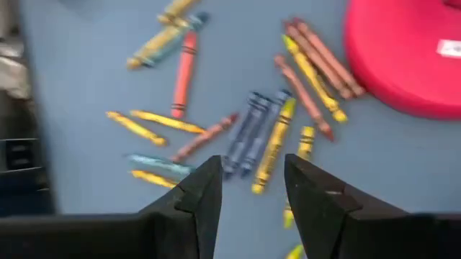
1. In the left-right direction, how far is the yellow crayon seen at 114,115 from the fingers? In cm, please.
Left: 15.0 cm.
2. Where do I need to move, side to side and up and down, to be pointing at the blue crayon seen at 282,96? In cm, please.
Right: 3.7 cm / up: 1.1 cm.
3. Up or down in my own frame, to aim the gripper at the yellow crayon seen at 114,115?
Down.
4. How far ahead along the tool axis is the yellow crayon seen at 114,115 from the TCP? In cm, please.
17.3 cm.
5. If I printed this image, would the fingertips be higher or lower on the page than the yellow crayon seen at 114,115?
Lower.
